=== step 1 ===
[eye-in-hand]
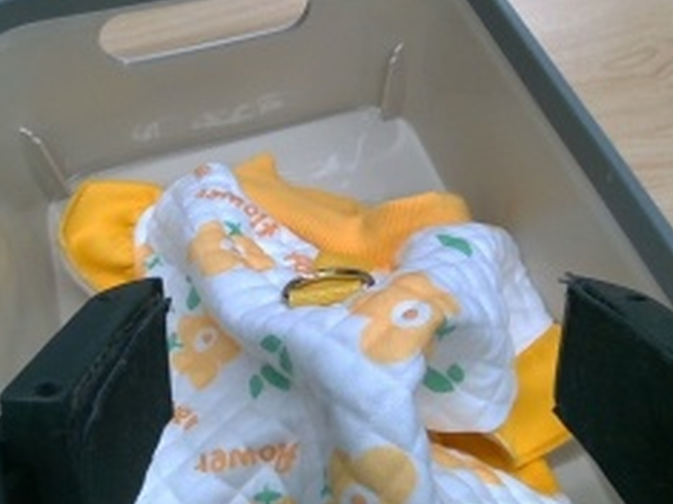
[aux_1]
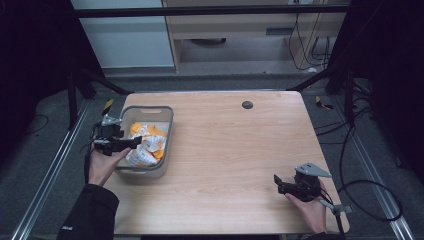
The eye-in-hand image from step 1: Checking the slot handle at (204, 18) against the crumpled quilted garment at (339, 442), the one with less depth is the crumpled quilted garment.
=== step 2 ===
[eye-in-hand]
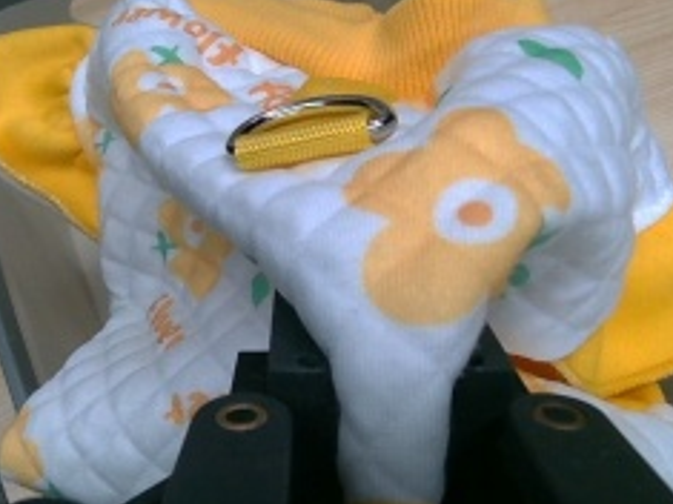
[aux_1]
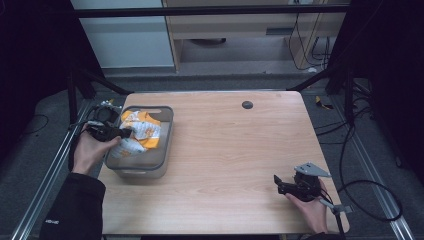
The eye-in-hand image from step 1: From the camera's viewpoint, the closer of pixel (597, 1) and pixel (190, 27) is pixel (190, 27).
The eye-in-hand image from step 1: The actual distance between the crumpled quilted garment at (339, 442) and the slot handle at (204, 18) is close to 23.0 centimetres.
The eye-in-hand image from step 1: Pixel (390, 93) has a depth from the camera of 29.0 centimetres.
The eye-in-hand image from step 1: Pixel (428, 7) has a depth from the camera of 25.2 centimetres.
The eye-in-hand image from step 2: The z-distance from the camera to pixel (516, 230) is 8.3 centimetres.
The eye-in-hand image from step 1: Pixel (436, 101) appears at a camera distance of 27.1 centimetres.
